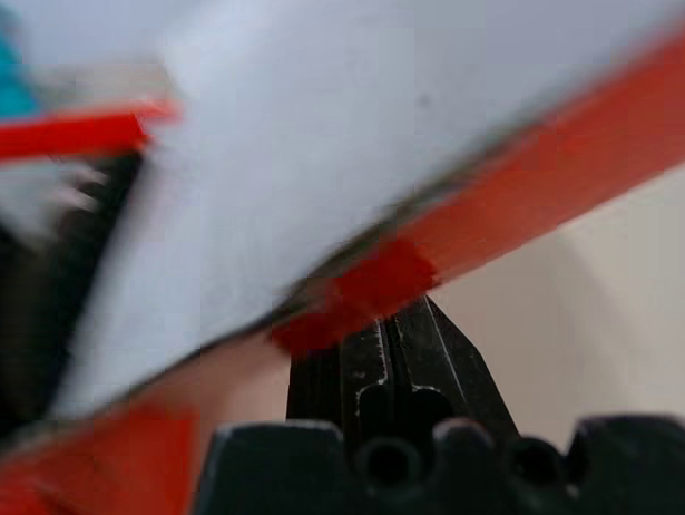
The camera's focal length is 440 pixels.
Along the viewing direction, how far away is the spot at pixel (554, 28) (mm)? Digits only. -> 108
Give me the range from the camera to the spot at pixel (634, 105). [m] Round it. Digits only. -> 0.10
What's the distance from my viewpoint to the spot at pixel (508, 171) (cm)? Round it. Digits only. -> 10
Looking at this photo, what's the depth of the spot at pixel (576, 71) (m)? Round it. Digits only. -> 0.10
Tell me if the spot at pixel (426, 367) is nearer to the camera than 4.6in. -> Yes.
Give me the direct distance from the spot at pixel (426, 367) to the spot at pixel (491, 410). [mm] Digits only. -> 11
